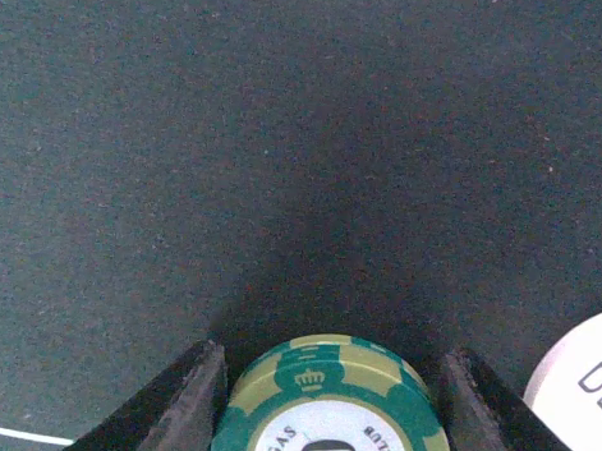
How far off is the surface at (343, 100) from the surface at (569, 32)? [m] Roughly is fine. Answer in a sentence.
It's about 0.04 meters.
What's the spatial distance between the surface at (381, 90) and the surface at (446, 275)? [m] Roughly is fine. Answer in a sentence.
That's roughly 0.04 meters.
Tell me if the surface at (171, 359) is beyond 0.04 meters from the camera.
Yes
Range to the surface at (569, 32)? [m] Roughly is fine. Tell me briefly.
0.08 meters, roughly.
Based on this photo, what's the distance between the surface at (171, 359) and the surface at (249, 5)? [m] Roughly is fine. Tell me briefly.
Estimated: 0.07 meters.
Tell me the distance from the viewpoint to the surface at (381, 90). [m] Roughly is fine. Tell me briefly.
Depth: 0.09 meters.
